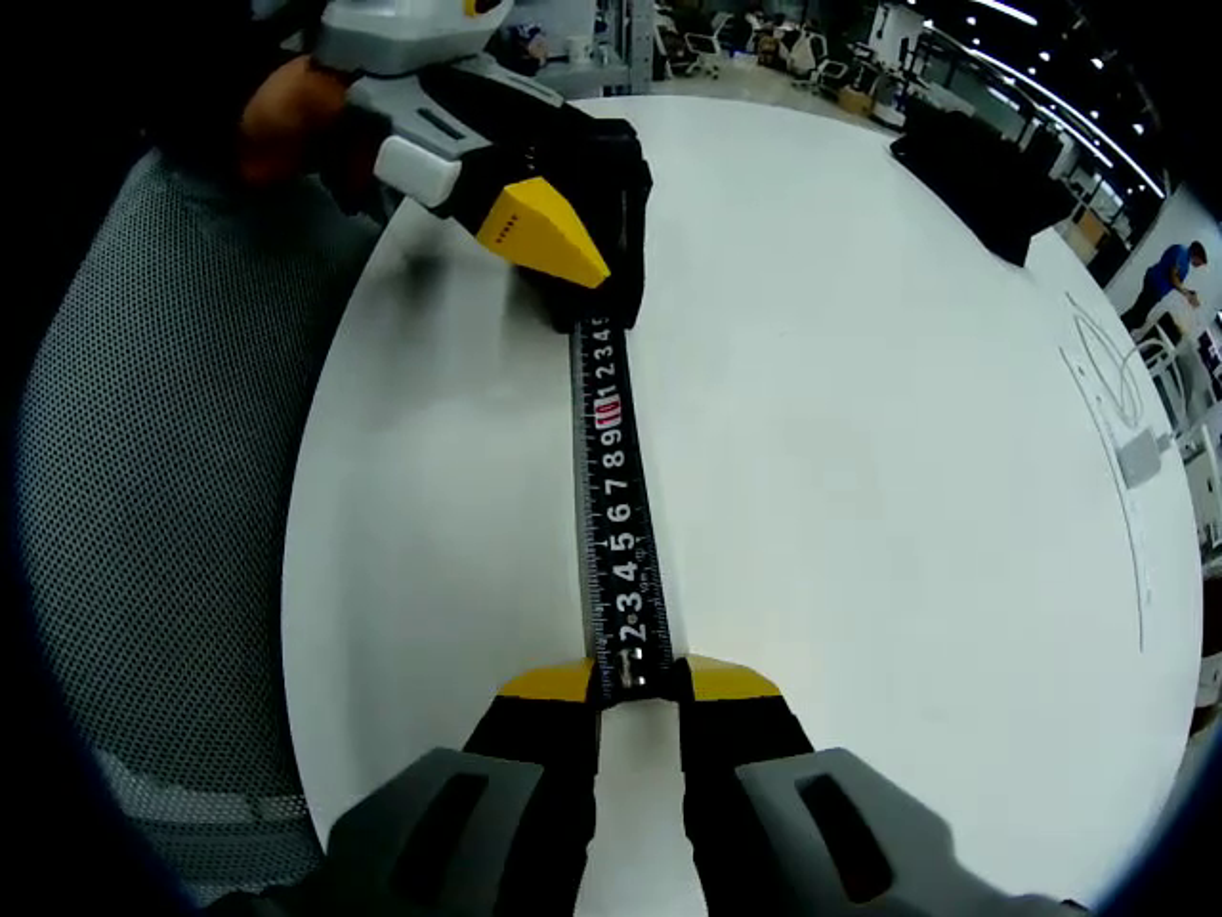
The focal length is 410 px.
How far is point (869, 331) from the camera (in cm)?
18.4
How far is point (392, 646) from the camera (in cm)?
12.7
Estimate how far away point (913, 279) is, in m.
0.207
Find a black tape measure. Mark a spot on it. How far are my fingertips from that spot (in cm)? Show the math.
Where the fingertips would meet: pixel (638, 653), depth ≈ 12.5 cm
Black tape measure: pixel (621, 577), depth ≈ 12.6 cm
Forward = object depth − fingertip depth = 12.6 − 12.5 = 0.1 cm
Right of the fingertips ≈ -0.6 cm
Down from the fingertips ≈ -2.7 cm
Total distance = √(forward² + right² + down²) = √(0.1² + (-0.6)² + (-2.7)²) = 2.8 cm
